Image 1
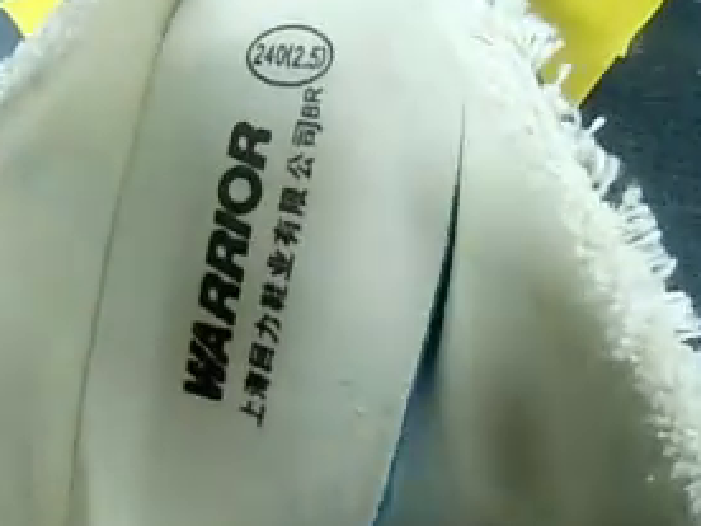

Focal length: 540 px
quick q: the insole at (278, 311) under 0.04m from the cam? nope
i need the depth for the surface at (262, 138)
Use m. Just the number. 0.096
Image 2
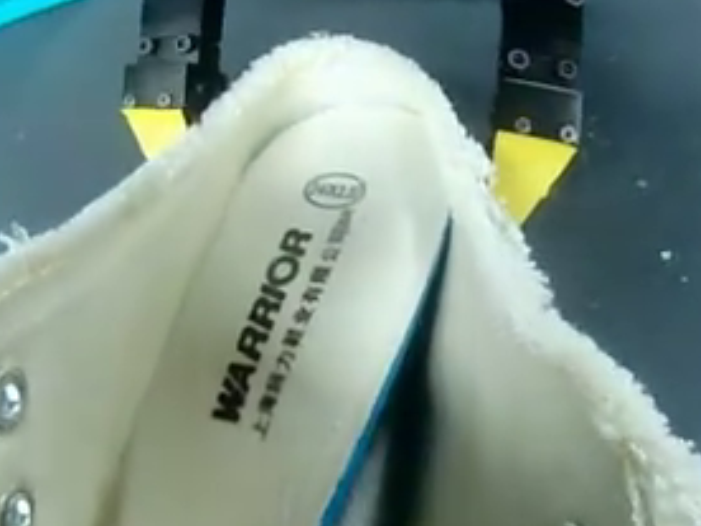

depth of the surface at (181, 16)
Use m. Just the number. 0.143
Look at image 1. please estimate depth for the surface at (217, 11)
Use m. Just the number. 0.099
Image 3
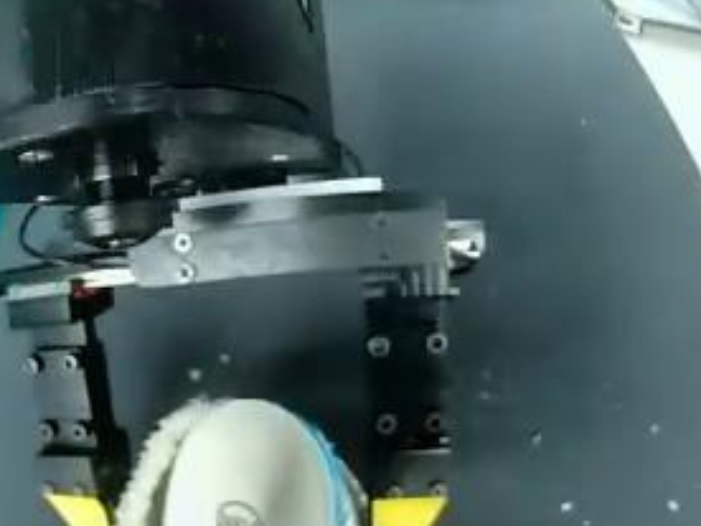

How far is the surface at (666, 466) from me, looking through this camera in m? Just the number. 0.165
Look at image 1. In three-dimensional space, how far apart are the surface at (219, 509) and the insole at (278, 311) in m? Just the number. 0.041
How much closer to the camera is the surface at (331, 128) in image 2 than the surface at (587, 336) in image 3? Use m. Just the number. 0.041
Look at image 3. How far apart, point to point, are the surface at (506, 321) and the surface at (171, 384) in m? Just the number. 0.132
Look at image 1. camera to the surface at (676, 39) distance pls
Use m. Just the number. 0.089
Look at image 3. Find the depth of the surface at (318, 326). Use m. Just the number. 0.205
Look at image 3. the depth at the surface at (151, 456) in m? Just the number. 0.137
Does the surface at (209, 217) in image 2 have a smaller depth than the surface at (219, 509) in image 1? nope
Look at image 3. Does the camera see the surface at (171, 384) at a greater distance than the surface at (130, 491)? yep
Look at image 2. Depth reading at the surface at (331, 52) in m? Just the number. 0.149
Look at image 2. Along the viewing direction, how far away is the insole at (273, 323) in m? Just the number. 0.125
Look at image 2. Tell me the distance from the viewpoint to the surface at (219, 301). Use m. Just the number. 0.129
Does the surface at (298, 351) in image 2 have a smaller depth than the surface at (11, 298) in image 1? nope
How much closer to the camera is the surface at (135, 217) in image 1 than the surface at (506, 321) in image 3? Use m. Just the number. 0.096
